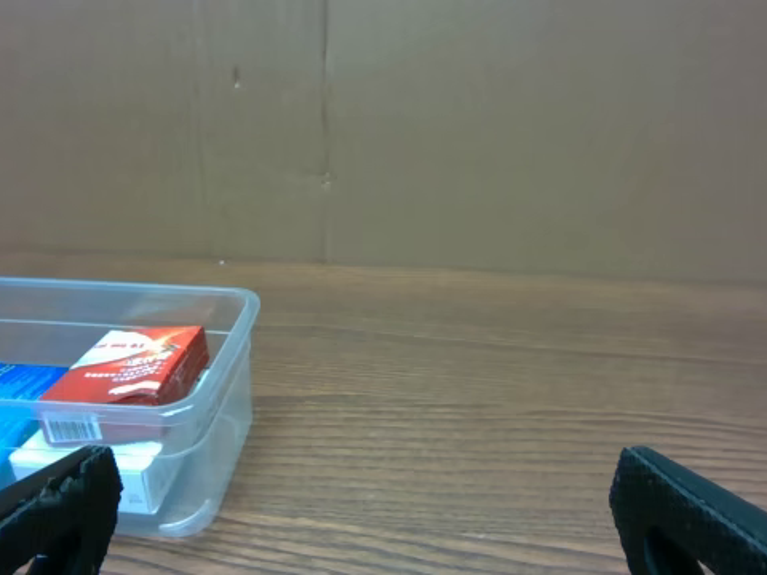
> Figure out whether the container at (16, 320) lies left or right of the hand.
Left, as far as I can tell.
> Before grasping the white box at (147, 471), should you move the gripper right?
Nope
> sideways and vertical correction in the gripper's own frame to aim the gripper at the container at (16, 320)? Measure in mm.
It's 254 millimetres left and 110 millimetres down in the gripper's frame.
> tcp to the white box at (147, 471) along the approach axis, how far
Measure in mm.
Approx. 133 millimetres.
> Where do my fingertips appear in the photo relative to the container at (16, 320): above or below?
The fingertips appear below the container at (16, 320) in the photo.
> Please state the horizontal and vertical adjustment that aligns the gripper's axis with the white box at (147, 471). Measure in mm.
The in-plane displacement from the gripper axis to the white box at (147, 471) amounts to 111 millimetres left and 130 millimetres down.
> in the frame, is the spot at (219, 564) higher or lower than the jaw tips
The spot at (219, 564) is lower in the frame.
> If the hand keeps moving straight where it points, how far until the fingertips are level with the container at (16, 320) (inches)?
10.3 inches forward.
